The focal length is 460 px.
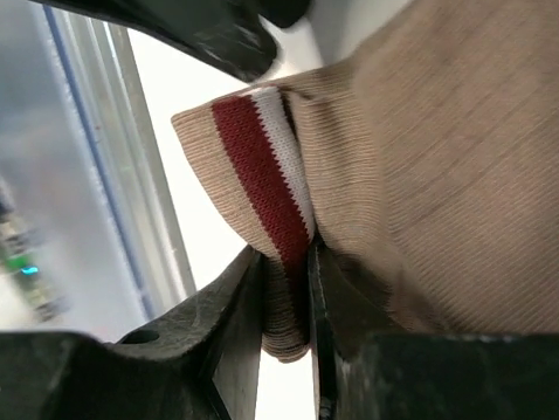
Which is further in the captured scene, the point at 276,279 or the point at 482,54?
the point at 276,279

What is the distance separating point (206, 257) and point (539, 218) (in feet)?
0.539

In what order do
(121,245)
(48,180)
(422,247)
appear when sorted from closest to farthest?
(422,247), (121,245), (48,180)

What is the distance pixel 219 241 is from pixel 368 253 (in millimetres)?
99

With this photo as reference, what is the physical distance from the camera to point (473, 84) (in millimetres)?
91

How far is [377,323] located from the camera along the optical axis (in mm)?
82

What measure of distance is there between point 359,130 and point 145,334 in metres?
0.070

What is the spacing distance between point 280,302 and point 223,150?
4.7cm

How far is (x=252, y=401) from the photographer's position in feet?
0.410

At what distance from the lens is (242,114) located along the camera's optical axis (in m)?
0.119

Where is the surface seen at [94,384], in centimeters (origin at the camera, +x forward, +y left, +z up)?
(4.3, 1.7, -1.6)

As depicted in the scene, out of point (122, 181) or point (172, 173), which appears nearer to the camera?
point (172, 173)

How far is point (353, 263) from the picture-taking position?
130mm

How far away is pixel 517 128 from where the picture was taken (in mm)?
88

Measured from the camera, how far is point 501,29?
0.083m

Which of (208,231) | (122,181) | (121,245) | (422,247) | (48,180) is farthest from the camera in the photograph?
(48,180)

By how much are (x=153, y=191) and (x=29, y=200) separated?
0.353 meters

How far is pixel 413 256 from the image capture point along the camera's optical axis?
0.384ft

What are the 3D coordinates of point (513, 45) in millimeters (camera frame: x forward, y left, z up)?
(82, -44, 31)

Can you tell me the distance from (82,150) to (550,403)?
1.020 feet

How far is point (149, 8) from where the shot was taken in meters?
0.092

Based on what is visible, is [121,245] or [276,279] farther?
[121,245]

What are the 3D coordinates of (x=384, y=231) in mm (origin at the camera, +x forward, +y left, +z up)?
(120, -28, -6)
